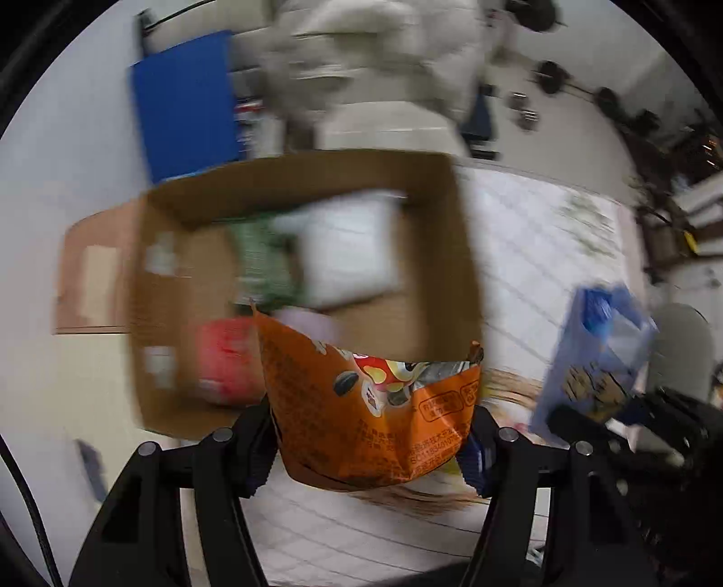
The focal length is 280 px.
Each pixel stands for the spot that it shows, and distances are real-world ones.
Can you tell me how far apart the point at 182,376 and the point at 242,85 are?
834 mm

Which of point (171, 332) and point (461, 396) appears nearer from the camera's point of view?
point (461, 396)

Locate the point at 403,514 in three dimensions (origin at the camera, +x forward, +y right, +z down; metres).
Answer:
(0.290, 0.052, 0.280)

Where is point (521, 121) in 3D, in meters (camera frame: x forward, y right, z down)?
(1.118, 0.889, -1.037)

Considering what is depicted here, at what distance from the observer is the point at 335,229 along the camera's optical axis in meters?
0.256

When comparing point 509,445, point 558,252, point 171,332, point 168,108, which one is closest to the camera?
point 509,445

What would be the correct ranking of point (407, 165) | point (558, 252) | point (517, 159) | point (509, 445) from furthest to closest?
point (517, 159)
point (558, 252)
point (407, 165)
point (509, 445)

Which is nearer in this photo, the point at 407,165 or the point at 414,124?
the point at 407,165

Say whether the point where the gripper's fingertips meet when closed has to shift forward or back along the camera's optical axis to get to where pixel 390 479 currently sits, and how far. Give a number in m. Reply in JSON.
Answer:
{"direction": "back", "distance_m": 0.059}

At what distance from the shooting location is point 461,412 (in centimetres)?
7.6

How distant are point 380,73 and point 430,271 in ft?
2.147

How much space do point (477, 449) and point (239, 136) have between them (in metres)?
0.824

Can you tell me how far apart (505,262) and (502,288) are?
3.6 cm

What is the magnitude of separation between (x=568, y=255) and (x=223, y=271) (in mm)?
483

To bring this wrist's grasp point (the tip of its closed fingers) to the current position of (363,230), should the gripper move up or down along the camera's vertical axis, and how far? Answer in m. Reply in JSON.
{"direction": "up", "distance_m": 0.107}

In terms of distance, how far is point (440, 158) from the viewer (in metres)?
0.228

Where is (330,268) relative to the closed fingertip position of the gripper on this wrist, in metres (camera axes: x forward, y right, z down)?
(0.129, -0.032, -0.069)

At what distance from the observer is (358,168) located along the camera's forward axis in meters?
0.248

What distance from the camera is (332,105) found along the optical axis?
0.618 m

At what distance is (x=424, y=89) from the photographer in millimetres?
603

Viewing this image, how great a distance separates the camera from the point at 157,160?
534 millimetres

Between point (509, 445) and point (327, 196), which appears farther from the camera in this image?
point (327, 196)

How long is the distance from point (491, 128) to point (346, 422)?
4.668ft

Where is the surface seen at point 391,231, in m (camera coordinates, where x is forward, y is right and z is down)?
(0.313, 0.031, -0.085)

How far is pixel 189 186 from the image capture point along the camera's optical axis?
0.757ft

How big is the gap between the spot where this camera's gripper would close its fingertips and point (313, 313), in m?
0.170

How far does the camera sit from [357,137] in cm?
65.5
